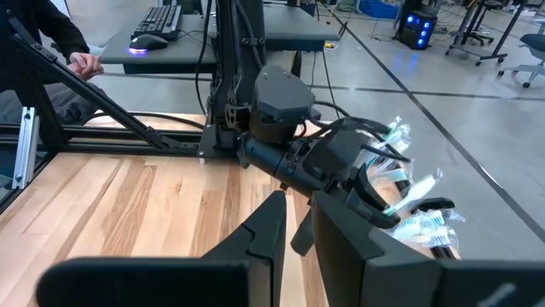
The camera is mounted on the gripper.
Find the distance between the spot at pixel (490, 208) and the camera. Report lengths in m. 1.80m
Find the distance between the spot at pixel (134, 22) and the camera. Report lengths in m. 1.13m
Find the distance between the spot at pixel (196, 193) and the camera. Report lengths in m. 0.53m
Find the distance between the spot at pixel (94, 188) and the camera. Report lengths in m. 0.52m
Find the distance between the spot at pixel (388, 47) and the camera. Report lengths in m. 4.53m
